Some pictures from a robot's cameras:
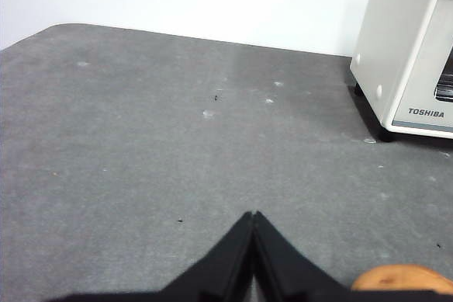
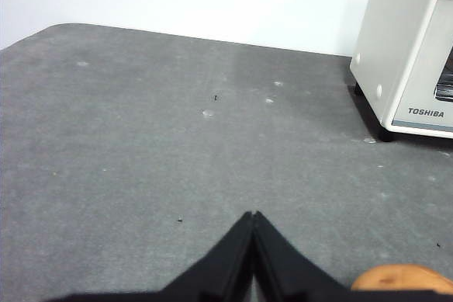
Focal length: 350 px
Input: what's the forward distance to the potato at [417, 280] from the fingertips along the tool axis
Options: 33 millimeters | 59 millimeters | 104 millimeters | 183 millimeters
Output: 59 millimeters
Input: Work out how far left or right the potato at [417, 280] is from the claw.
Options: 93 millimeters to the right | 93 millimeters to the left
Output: 93 millimeters to the right
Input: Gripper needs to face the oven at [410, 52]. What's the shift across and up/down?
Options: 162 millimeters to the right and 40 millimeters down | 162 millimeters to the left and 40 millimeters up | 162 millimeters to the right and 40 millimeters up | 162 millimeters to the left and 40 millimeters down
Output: 162 millimeters to the right and 40 millimeters up
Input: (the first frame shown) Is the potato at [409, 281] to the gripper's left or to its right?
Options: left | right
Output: right
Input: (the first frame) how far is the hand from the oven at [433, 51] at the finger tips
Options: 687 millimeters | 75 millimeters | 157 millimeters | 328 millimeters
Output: 328 millimeters
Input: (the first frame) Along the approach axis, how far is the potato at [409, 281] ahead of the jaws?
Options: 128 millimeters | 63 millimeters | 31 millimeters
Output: 63 millimeters
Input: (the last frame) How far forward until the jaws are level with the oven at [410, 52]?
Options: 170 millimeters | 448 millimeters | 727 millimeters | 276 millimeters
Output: 276 millimeters
